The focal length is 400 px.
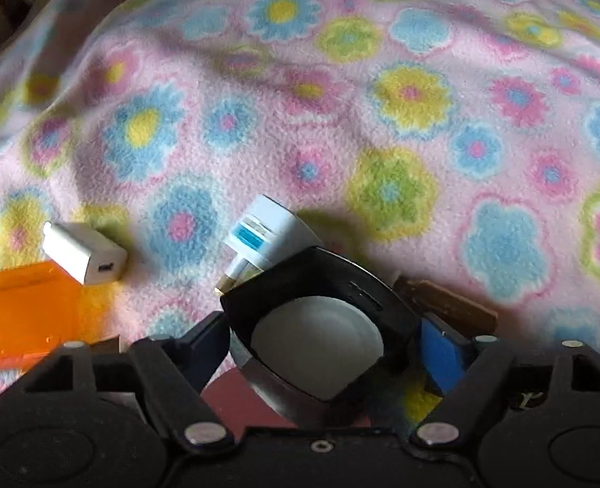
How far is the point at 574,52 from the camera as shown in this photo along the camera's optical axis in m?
0.226

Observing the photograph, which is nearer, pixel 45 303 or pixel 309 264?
pixel 309 264

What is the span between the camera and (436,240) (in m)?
0.192

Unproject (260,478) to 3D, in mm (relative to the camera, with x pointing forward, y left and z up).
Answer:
(50, 6, -34)

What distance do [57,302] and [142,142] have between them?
11.2 centimetres

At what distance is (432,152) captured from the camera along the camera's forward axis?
212 mm

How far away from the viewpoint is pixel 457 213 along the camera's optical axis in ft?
0.640

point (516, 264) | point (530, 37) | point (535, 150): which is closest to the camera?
point (516, 264)

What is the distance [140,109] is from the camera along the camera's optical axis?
0.242m

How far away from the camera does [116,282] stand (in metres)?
0.206

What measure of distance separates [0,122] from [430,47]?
0.380m

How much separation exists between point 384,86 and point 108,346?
0.704 ft

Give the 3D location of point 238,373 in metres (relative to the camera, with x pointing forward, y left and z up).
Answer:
(0.144, 0.024, -0.049)

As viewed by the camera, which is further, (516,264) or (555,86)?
(555,86)

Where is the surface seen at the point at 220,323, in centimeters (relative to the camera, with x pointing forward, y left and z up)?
(13.0, 2.7, -2.7)

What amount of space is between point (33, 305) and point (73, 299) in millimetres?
25

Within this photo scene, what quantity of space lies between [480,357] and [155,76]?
26.5 centimetres

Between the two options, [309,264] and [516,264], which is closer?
[309,264]

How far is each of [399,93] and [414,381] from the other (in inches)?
6.68

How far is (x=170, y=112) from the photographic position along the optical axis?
0.770 feet

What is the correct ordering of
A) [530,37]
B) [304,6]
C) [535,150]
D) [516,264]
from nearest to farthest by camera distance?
1. [516,264]
2. [535,150]
3. [530,37]
4. [304,6]

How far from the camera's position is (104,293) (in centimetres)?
20.4

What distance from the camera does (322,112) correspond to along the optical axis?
226 mm
